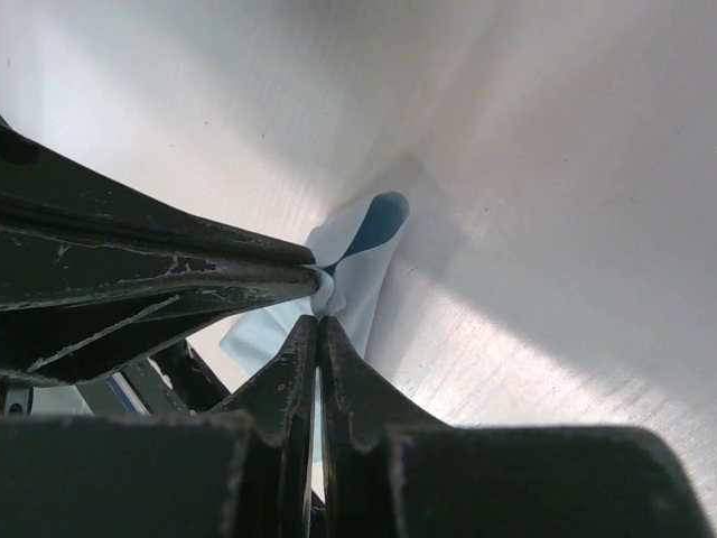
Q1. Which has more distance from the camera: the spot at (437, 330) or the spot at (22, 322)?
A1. the spot at (437, 330)

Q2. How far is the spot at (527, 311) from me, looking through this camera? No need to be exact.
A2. 15 centimetres

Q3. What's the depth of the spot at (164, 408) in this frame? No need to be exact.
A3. 30 centimetres

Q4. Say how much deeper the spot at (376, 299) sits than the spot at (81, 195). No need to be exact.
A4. 7 centimetres

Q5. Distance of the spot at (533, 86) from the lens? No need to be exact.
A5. 13 centimetres

